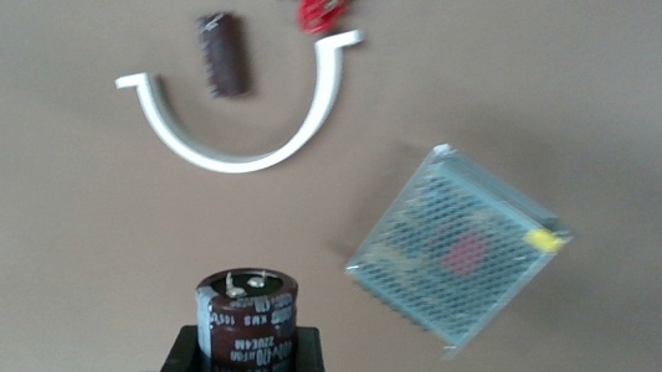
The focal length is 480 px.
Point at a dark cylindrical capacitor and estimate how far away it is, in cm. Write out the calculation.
Pixel: (245, 304)
Endpoints: (203, 359), (293, 359)
Size in the image = 293 - 203 = 90 px
Real size ≈ 2.6 cm
Distance = focal length * real size / size in the image = 480 * 2.6 / 90 = 13.9 cm
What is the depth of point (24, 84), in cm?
44.9
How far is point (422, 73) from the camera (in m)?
0.348
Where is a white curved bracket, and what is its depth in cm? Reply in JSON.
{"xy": [165, 124], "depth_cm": 40.1}
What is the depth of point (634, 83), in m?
0.313
